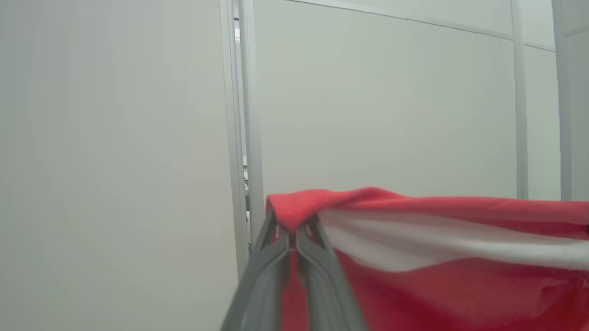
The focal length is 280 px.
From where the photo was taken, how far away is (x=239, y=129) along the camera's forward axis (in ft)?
2.214

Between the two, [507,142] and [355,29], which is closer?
[355,29]

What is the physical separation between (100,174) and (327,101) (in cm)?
54.8

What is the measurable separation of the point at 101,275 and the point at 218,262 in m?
0.237

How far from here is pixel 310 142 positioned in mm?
731

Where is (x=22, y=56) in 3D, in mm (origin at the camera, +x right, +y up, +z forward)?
(-522, 210, 529)

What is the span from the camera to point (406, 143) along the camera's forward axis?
829 millimetres

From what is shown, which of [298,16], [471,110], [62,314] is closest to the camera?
[62,314]

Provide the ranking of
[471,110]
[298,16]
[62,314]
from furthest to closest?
[471,110] > [298,16] > [62,314]

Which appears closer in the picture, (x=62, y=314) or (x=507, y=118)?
(x=62, y=314)

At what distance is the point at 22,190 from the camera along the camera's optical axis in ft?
1.685

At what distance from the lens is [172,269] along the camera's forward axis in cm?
60.0

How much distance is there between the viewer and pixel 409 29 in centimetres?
83.4

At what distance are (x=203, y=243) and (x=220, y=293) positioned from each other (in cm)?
12.8

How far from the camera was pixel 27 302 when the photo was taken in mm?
500

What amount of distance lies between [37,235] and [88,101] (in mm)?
283

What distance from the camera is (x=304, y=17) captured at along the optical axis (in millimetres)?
725

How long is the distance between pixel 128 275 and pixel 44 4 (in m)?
0.567

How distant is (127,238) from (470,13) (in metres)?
1.179

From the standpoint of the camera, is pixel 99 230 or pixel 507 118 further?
pixel 507 118

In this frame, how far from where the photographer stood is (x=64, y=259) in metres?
0.529

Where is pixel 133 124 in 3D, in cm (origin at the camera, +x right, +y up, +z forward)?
(-34.1, 8.6, 59.3)

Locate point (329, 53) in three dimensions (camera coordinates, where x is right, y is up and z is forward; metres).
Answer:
(0.091, 0.293, 0.750)
